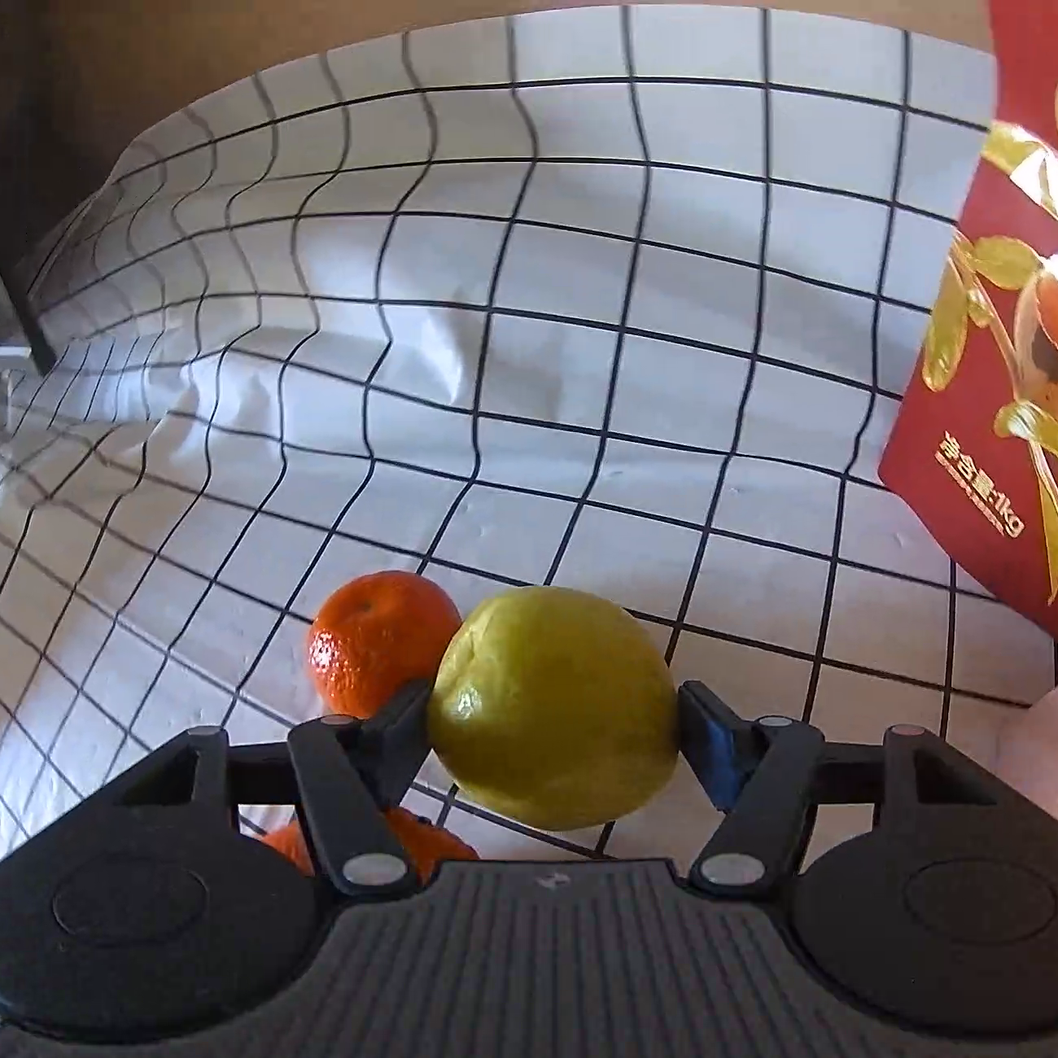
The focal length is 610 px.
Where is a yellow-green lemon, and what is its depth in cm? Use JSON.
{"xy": [553, 706], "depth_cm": 10.9}
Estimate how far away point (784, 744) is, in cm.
8.4
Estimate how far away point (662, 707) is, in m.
0.116
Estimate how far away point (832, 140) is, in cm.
15.6
